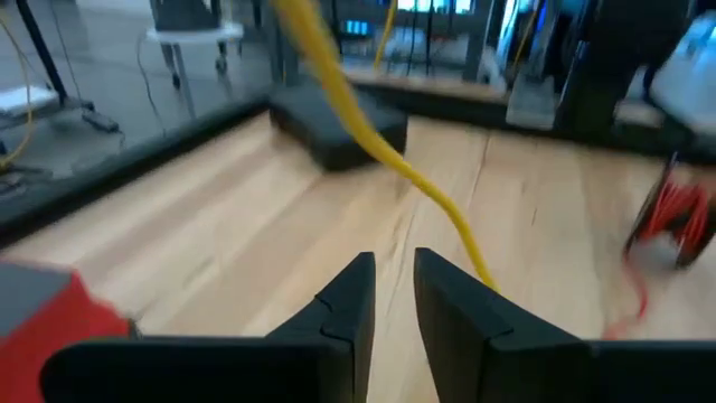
Input: Which is nearest the camera out of the point at [115, 128] and the point at [582, 68]?
Output: the point at [582, 68]
Input: Camera-to-point at [66, 124] range? Roughly is fine. Spell it out.
Output: two hundred twenty-seven centimetres
Input: Give me the range from the camera to the point at [408, 354]. Roughly is fine. Spell it out.
Output: eighteen centimetres
Input: How far apart, point to point, are the point at [439, 239] and the point at [66, 124]? Roughly is fine. Spell it out.
Output: two hundred eighty-three centimetres
Input: Estimate the real-world distance between the point at [582, 68] and the point at [71, 140]. Roughly is fine. Spell it out.
Output: two hundred fifty-eight centimetres
